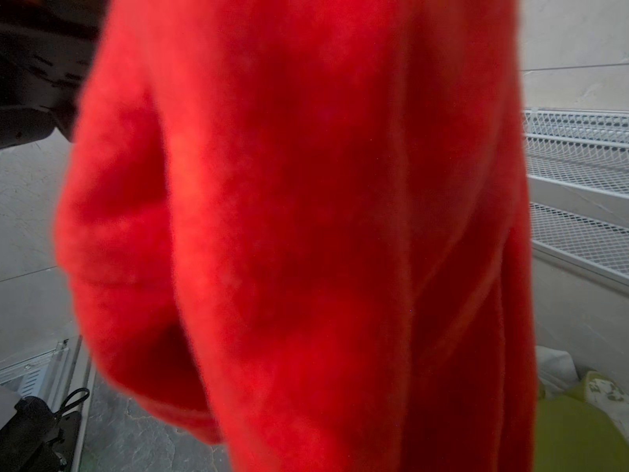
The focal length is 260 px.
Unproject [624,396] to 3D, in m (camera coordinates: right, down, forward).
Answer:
(0.451, 0.217, 0.372)

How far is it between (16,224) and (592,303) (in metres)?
1.017

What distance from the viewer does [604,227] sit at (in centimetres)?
35.2

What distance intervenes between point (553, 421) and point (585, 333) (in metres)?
0.198

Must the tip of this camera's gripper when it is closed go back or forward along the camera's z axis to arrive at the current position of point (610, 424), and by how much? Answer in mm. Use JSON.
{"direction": "forward", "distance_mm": 188}

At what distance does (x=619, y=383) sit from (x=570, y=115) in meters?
0.381

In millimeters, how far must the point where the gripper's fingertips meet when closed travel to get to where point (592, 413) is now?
392

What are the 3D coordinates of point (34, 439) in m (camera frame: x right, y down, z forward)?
(-0.374, 0.256, 0.362)

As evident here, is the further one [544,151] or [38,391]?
[38,391]

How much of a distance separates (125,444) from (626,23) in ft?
2.891

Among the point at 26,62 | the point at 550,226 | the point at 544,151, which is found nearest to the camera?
the point at 26,62

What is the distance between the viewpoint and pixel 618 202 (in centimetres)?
33.2

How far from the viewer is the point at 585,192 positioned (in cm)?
35.6

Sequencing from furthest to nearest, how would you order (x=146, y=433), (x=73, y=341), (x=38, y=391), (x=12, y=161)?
1. (x=73, y=341)
2. (x=38, y=391)
3. (x=12, y=161)
4. (x=146, y=433)

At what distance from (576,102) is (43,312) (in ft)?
3.424

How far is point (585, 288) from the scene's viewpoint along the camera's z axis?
0.396 meters

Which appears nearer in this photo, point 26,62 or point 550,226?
point 26,62

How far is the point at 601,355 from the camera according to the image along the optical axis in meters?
0.399

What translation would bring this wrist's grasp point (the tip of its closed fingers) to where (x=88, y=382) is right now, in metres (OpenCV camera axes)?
(-0.452, 0.224, 0.445)

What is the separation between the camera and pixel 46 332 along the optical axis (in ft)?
2.020

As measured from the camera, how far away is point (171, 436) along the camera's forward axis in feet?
1.461

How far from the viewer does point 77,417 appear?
472 millimetres

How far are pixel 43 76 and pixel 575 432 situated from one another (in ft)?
1.709

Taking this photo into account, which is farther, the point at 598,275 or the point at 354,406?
the point at 598,275

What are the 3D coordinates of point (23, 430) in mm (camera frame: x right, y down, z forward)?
(-379, 238, 352)

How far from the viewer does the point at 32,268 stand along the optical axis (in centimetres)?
56.0

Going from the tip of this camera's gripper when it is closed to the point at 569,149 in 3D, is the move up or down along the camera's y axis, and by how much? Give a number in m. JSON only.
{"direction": "up", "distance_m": 0.163}
